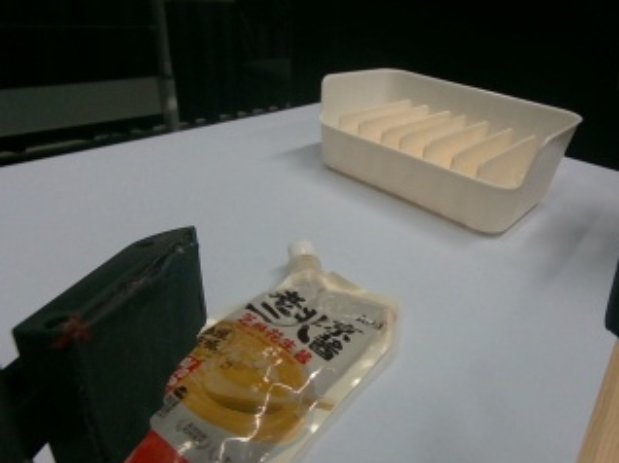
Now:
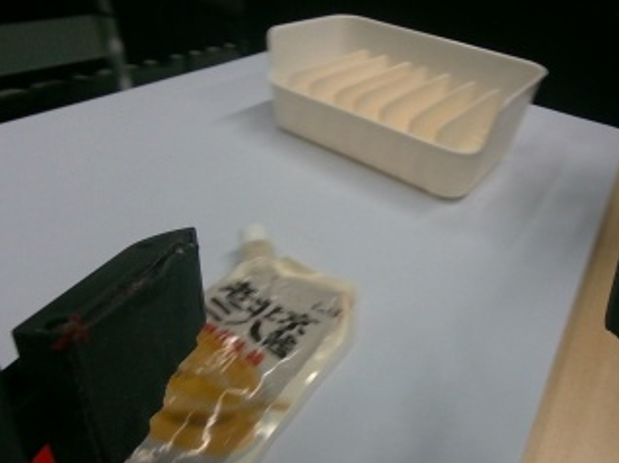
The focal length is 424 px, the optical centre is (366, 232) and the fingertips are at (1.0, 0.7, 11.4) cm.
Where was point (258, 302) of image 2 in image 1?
[305, 310]
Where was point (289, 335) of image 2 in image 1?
[335, 340]
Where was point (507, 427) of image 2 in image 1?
[553, 448]
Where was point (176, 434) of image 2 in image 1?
[225, 419]
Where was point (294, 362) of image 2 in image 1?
[339, 366]
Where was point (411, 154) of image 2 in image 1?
[452, 190]
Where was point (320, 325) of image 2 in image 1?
[364, 335]
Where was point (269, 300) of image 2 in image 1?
[315, 310]
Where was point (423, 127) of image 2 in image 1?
[464, 164]
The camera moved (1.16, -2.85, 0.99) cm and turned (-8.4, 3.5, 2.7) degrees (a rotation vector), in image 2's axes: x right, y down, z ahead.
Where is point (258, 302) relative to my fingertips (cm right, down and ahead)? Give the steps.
In image 1: (305, 310)
Lens distortion: small
With the camera's turn undone = (305, 310) rotated by (8.4, -3.5, -2.7) degrees = (282, 251)
Parallax in y = 251 - 302 = -51 px
Pixels from centre = 251 - 232 = 19 px
Depth = (focal length * move down - pixels from centre * move ahead) / parallax = (424 * (-2.85) - 19 * 0.99) / (-51) = (-1208.4 - 18.81) / (-51) = -1227.21 / (-51) = 24.1 cm
Right of the camera = (x - centre x) * depth / focal length = (258 - 366) * 24.1 / 424 = -6.1 cm
Down from the camera = (y - centre y) * depth / focal length = (302 - 232) * 24.1 / 424 = 4.0 cm
From the fingertips = (right, down, depth) - fingertips = (-6.1, 4.0, 24.1) - (1.0, 0.7, 11.4) = (-7.1, 3.3, 12.7) cm
Between the fingers? no
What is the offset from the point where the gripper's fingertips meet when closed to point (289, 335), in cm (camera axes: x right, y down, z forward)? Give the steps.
In image 1: (335, 340)
Lens distortion: small
With the camera's turn undone = (335, 340) rotated by (8.4, -3.5, -2.7) degrees = (314, 278)
Parallax in y = 278 - 335 = -57 px
Pixels from centre = 278 - 232 = 46 px
Depth = (focal length * move down - pixels from centre * move ahead) / parallax = (424 * (-2.85) - 46 * 0.99) / (-57) = (-1208.4 - 45.54) / (-57) = -1253.94 / (-57) = 22.0 cm
Right of the camera = (x - centre x) * depth / focal length = (289 - 366) * 22.0 / 424 = -4.0 cm
Down from the camera = (y - centre y) * depth / focal length = (335 - 232) * 22.0 / 424 = 5.3 cm
From the fingertips = (right, down, depth) - fingertips = (-4.0, 5.3, 22.0) - (1.0, 0.7, 11.4) = (-5.0, 4.6, 10.6) cm
Between the fingers? no
